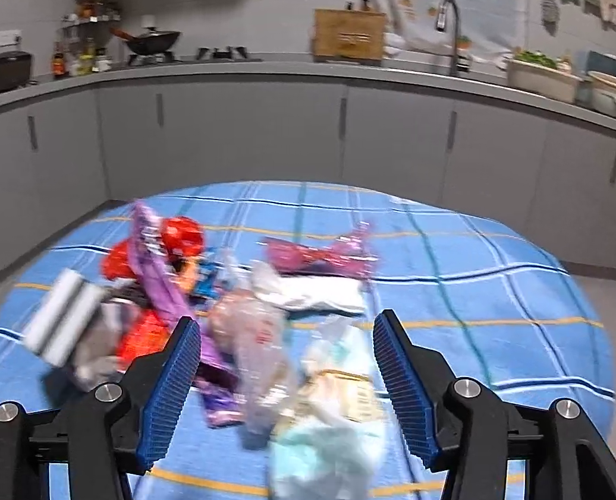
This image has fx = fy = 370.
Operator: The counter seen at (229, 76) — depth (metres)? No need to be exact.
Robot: Around 1.37 m
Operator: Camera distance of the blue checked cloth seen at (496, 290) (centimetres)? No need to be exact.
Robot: Around 35 cm
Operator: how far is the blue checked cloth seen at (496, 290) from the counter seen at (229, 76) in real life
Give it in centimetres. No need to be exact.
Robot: Around 137 cm
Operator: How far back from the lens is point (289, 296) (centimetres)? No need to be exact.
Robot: Around 31 cm
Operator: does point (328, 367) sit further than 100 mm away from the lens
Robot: Yep
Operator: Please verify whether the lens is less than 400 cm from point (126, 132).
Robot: Yep
